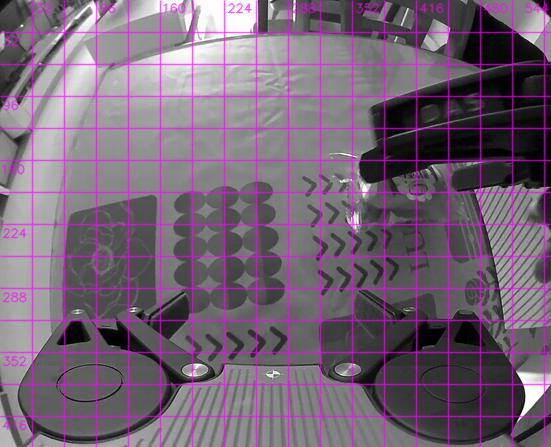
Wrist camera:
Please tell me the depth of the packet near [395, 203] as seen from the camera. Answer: ~167 mm
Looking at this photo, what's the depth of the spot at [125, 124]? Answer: ~231 mm
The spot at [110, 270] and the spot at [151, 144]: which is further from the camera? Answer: The spot at [151, 144]
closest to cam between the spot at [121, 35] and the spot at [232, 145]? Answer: The spot at [232, 145]
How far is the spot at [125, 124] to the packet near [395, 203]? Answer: ~282 mm
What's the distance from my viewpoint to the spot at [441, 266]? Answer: ~182 mm
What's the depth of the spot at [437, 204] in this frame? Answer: ~171 mm
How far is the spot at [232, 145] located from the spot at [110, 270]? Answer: ~155 mm
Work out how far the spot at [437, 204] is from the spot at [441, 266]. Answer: ~55 mm
